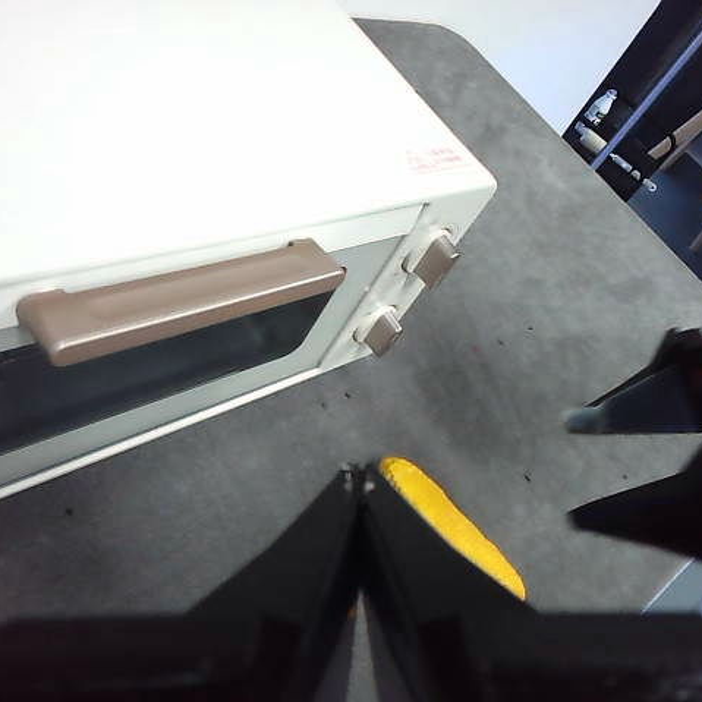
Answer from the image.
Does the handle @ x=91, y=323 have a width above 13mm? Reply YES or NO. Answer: YES
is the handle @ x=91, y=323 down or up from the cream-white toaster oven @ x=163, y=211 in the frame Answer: down
